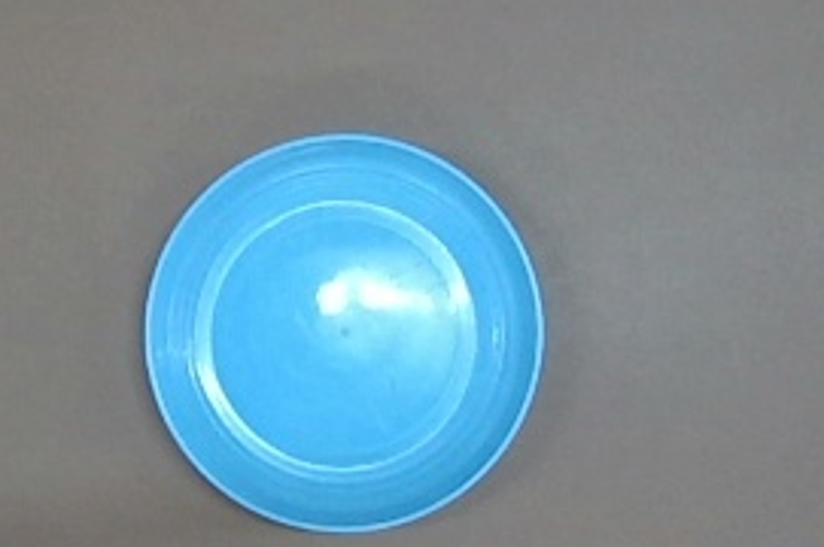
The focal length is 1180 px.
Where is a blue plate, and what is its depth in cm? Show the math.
Pixel: (342, 329)
Opposite edges: (147, 332), (542, 332)
Size in the image = 542 - 147 = 395 px
Actual size ≈ 19.7 cm
Depth = focal length × actual size / size in the image = 1180 × 19.7 / 395 = 58.9 cm
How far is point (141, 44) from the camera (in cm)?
60.5
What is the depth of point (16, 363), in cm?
61.7
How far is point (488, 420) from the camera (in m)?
0.588
